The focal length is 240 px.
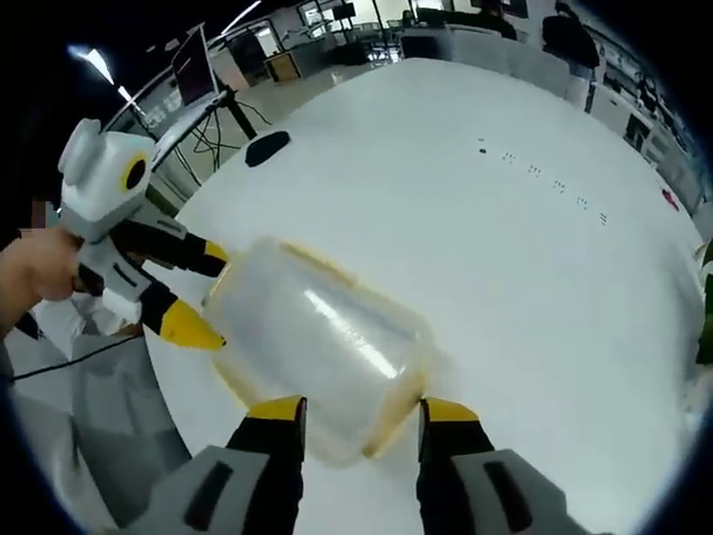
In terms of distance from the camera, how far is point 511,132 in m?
0.277

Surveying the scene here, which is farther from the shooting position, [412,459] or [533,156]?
[533,156]

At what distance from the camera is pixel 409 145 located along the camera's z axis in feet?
0.997

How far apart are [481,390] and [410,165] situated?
0.281 meters

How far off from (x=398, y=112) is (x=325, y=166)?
0.657ft

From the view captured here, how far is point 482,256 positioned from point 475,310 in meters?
0.057

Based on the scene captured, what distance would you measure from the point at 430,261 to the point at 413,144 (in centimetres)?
20.7

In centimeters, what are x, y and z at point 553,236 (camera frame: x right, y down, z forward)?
(22.4, -5.5, 19.6)

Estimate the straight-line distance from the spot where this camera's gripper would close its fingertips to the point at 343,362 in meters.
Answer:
0.054

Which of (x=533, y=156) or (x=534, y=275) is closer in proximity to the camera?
(x=534, y=275)

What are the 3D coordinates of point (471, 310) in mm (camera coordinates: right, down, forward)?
(103, 23, 194)

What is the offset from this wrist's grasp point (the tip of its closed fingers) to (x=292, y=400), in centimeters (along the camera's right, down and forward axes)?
(-4.3, 0.0, -2.8)

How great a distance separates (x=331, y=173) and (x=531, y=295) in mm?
301

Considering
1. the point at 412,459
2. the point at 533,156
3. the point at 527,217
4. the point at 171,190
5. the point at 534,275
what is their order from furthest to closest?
1. the point at 171,190
2. the point at 533,156
3. the point at 527,217
4. the point at 534,275
5. the point at 412,459

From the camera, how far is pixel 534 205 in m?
0.217

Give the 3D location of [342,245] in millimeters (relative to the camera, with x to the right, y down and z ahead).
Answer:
(-17, -43, 255)

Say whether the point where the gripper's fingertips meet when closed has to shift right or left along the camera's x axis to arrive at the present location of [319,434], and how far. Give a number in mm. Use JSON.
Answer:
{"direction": "left", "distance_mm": 45}

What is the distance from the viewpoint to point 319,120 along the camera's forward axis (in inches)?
16.11

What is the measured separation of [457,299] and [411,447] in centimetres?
13.8

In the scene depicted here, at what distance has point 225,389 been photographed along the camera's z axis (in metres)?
0.219

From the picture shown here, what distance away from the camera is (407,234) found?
24.1cm

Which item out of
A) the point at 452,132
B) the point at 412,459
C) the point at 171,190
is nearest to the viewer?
the point at 412,459

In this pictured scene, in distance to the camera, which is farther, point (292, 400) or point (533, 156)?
point (533, 156)

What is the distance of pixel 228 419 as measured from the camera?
0.204m

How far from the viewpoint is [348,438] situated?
0.163 m

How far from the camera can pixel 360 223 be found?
262 millimetres

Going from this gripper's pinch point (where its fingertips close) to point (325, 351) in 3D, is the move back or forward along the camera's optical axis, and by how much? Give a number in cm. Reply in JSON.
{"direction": "forward", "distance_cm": 5.8}
